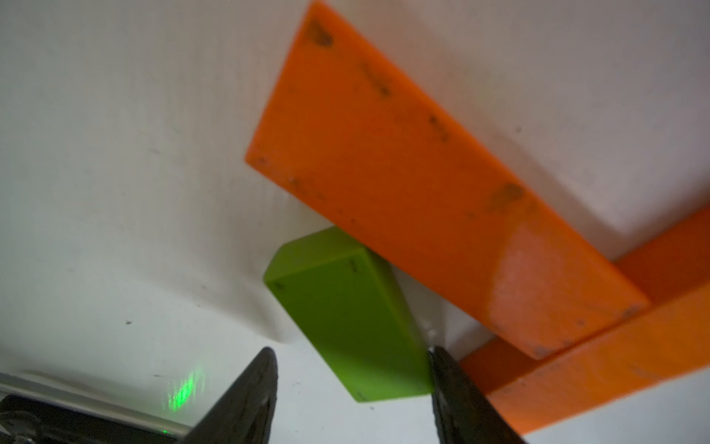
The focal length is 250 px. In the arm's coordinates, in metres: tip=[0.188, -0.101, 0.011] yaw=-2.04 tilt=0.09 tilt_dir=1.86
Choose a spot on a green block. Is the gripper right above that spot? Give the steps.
Green block: pixel (345, 315)
Going straight down, the gripper lands at: (354, 361)
Error right in the picture ≈ -0.001 m
Error up in the picture ≈ 0.038 m
Picture right, in the arm's axes = (cos(yaw), sin(yaw)) = (cos(-2.04), sin(-2.04)) = (-0.452, -0.892)
Picture up, in the arm's axes = (-sin(yaw), cos(yaw)) = (0.892, -0.452)
Move = error right · picture right + error up · picture up = -0.001 · (-0.452, -0.892) + 0.038 · (0.892, -0.452) = (0.034, -0.016) m
Goal = tip + move = (0.188, -0.101) + (0.034, -0.016) = (0.222, -0.117) m
Length of the move = √(0.034² + (-0.016)²) = 0.038 m
Lined up (within 0.02 m)? 0.038 ≥ 0.02, so no
